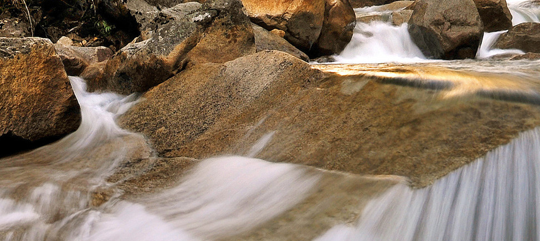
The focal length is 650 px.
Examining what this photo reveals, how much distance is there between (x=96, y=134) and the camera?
194 inches

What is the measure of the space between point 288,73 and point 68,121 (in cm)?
176

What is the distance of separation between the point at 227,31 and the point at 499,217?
309 cm

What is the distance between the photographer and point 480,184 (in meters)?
3.35

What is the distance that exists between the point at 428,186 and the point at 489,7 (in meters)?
7.75

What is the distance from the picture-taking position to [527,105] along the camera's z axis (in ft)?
12.3

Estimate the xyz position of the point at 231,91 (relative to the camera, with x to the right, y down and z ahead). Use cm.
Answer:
(-30, -21, 477)

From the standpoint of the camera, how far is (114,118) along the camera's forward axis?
17.4 feet

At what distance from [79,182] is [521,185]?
2410 mm

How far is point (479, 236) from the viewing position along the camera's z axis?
3207 millimetres

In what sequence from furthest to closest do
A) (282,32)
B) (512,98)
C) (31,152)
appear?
(282,32), (31,152), (512,98)

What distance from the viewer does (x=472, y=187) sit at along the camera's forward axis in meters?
3.34

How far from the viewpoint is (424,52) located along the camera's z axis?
9486 mm

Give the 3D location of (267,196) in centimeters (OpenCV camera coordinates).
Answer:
(-2, 42, 359)

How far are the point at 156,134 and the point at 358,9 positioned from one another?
348 inches

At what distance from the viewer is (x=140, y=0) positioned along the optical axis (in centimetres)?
961

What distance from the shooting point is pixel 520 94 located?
387 cm

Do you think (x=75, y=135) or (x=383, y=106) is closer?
(x=383, y=106)

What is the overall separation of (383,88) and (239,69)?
1.20 meters

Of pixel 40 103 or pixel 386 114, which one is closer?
pixel 386 114

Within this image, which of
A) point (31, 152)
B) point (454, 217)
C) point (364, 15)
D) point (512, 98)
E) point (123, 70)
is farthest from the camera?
point (364, 15)

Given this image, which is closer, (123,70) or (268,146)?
(268,146)

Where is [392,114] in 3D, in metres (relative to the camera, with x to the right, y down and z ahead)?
(0.67, -0.03, 3.88)
